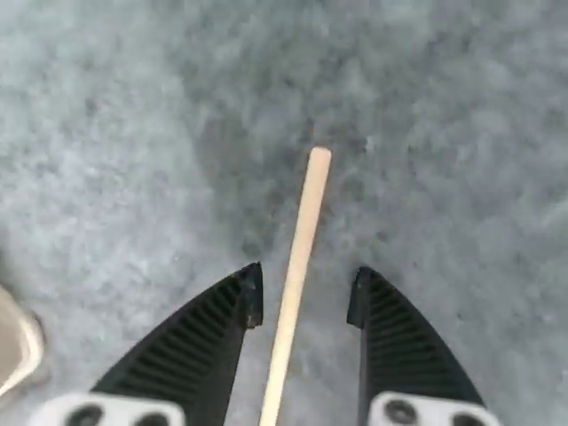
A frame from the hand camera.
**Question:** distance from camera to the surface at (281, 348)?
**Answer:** 14.0 centimeters or so.

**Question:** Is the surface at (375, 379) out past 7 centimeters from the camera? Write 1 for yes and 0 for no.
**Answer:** 1

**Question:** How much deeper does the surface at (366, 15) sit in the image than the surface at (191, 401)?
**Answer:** By about 2.6 centimeters.

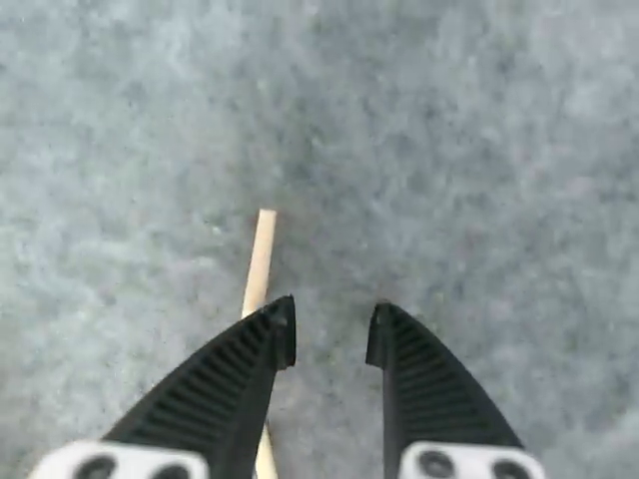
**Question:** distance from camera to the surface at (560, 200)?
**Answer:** 11.3 centimeters or so.

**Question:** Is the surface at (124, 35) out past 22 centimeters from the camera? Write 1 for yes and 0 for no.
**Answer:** 0

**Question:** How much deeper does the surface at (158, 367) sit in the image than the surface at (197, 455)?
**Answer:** By about 6.8 centimeters.

